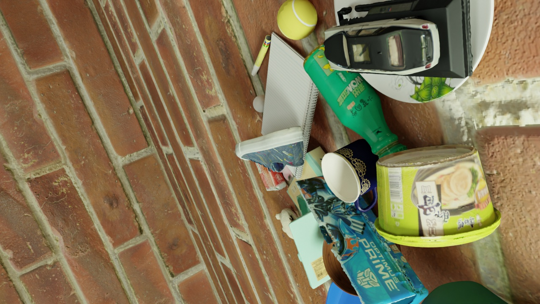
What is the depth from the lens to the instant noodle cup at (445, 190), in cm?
48.5
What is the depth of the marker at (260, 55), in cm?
83.5
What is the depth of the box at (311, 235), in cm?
81.6
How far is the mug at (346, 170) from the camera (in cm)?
62.4
